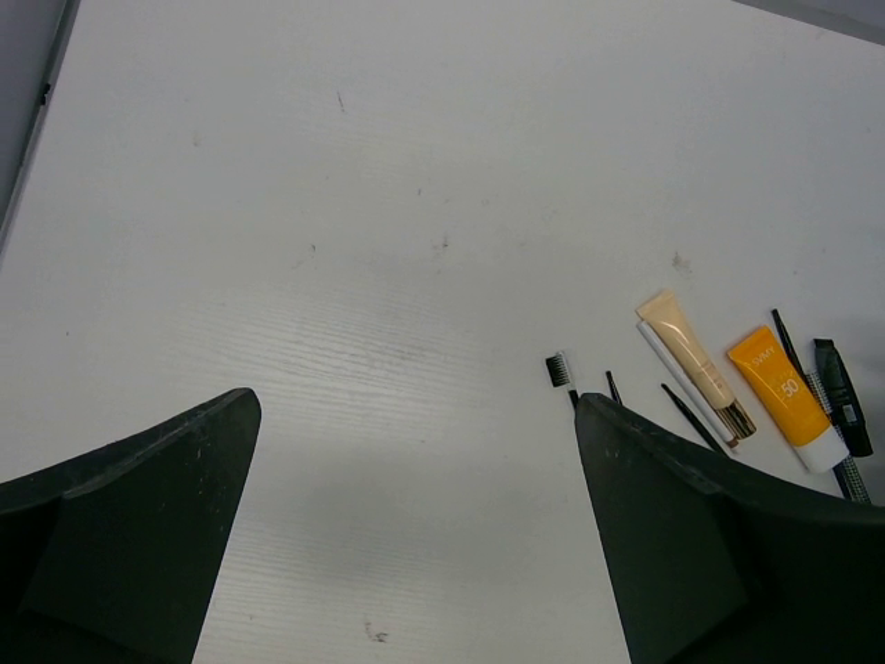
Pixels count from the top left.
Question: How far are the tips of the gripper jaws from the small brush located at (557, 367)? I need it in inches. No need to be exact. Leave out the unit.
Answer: 10

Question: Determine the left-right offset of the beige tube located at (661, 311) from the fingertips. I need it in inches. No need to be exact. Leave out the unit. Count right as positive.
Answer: +7

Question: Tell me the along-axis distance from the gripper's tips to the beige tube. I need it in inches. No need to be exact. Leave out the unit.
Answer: 8

